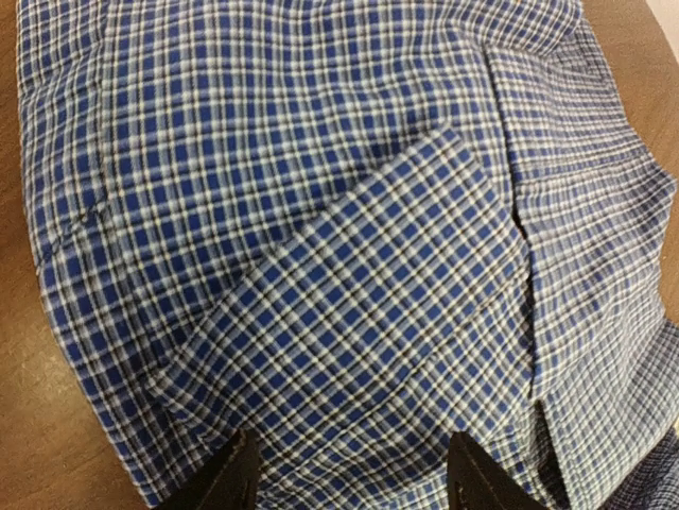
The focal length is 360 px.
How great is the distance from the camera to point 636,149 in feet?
0.48

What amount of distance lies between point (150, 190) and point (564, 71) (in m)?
0.18

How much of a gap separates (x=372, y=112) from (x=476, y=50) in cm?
4.7

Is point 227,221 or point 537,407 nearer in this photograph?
point 227,221

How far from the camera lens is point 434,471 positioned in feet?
0.32

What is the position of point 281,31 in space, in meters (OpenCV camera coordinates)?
(-0.020, -0.071, 0.091)

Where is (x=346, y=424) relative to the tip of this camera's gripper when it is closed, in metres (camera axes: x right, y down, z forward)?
(-0.002, -0.008, 0.001)

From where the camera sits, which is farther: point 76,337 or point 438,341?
point 438,341

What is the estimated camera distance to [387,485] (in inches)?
3.79

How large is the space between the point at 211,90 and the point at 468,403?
0.383 ft

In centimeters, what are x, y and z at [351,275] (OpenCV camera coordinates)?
(0.1, 0.3, 9.4)

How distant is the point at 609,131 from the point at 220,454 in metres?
0.21

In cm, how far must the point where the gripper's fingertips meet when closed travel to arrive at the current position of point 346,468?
1.0

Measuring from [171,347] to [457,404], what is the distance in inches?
3.31

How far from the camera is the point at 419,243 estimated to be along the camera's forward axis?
3.86 inches

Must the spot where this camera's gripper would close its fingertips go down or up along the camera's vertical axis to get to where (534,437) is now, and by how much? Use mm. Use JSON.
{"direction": "down", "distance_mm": 20}

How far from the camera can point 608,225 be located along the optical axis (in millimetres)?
131

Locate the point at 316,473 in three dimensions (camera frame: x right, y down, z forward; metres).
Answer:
(-0.010, 0.062, 0.095)

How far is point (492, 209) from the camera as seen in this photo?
102 millimetres

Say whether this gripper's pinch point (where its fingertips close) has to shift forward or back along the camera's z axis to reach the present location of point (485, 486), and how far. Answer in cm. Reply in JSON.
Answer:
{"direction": "back", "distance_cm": 3.0}

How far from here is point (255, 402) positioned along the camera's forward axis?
0.09 metres

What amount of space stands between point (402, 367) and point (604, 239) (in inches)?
4.32

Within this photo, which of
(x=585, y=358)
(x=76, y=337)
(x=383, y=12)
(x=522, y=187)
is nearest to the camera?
(x=76, y=337)

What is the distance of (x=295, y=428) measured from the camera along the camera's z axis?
0.302ft

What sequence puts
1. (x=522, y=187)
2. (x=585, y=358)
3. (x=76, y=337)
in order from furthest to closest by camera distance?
(x=585, y=358)
(x=522, y=187)
(x=76, y=337)

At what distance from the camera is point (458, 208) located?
3.94 inches
